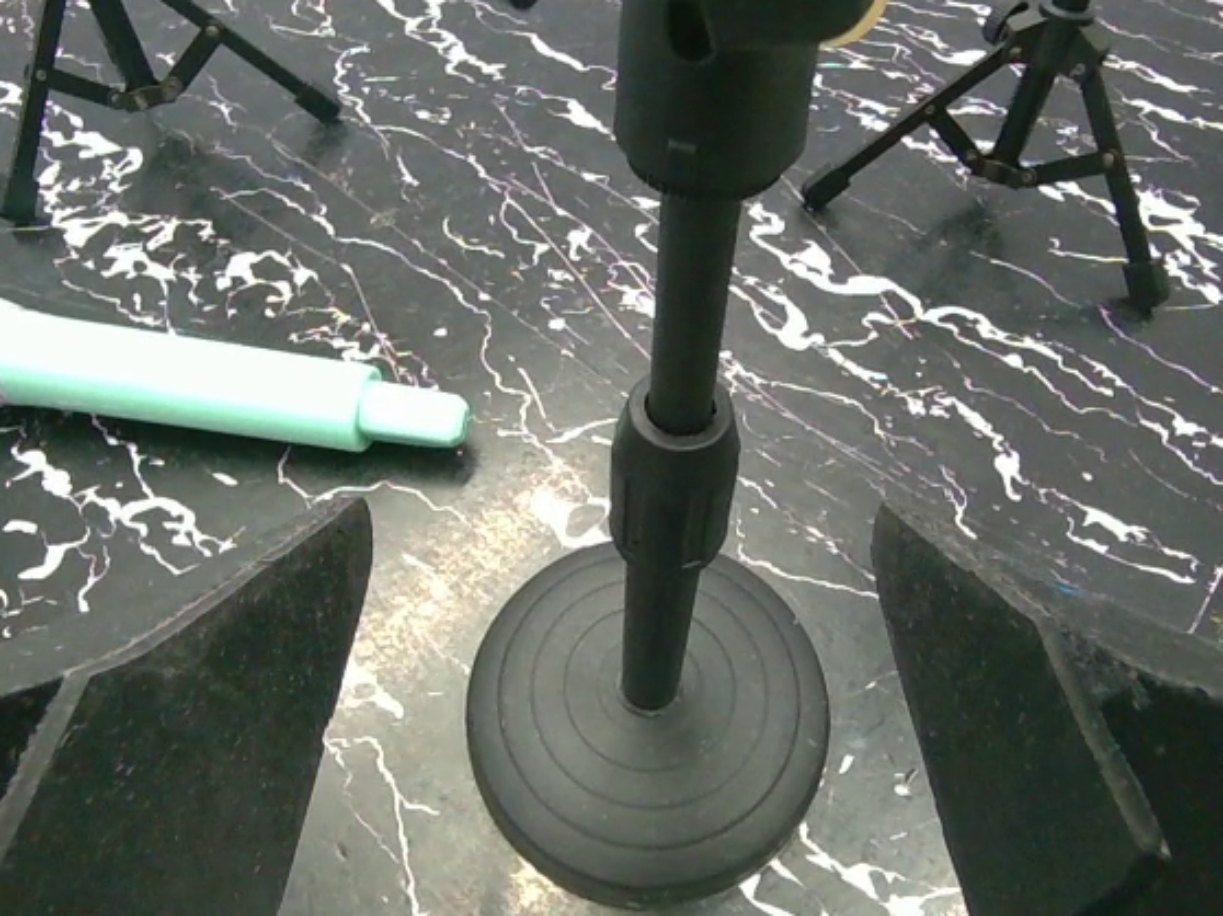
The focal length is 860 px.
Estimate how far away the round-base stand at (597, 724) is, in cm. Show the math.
Actual span ~ 10.7 cm
Opposite edges: (468, 712), (828, 747)
Span in pixels = sqrt((828 - 468)**2 + (747 - 712)**2) = 362 px
Depth = focal length * actual span / span in pixels = 860 * 10.7 / 362 = 25.4 cm
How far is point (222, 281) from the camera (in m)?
0.378
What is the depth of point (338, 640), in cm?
13.5
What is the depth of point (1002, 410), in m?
0.344
